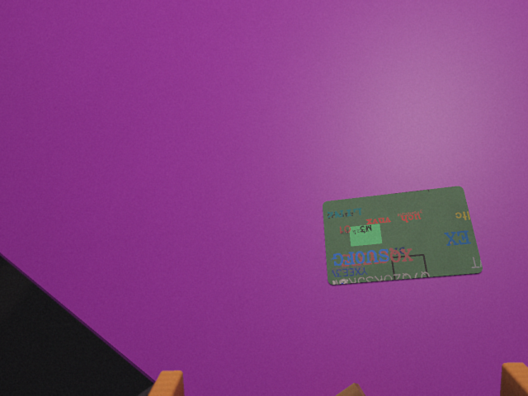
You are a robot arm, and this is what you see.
Q1. Please say distance from gripper finger tip until the card.
A1. 13.7cm.

Q2. Would you say pixel (371, 388) is left or right of the gripper?
A2. Right.

Q3. Please find the distance between pixel (502, 91) and the gripper's fingertips.
A3. 23.3cm.

Q4. If I wanted my jaws lined up with pixel (420, 264), how far would I slide sideways?
A4. 6.0cm to the right.

Q5. How far must the end effector move forward until its tips are level with pixel (420, 264)?
A5. 11.6cm.

Q6. the depth at pixel (371, 388)?
A6. 21.0cm.

